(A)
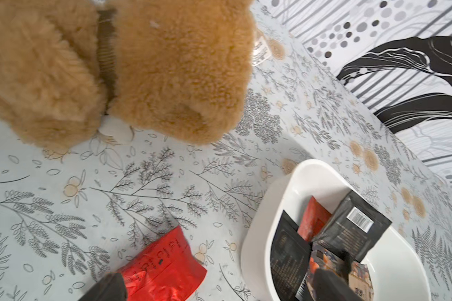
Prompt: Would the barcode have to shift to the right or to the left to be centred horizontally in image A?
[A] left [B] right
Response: [A]

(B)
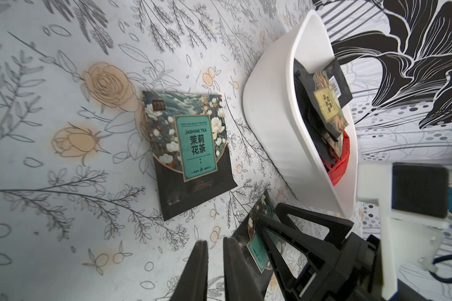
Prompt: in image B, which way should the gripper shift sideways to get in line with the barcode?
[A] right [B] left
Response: [A]

